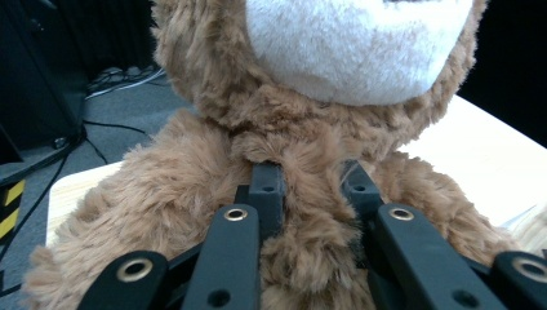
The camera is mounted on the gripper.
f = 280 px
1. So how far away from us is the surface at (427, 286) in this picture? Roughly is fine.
Approximately 0.05m.
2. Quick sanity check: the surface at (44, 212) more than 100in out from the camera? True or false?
False
